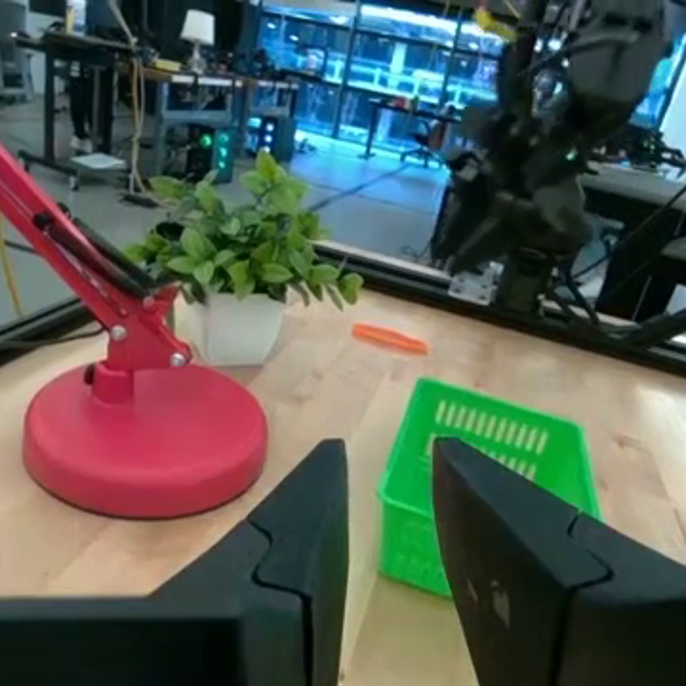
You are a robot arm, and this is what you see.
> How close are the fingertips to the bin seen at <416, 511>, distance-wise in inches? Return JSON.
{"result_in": 7.7}
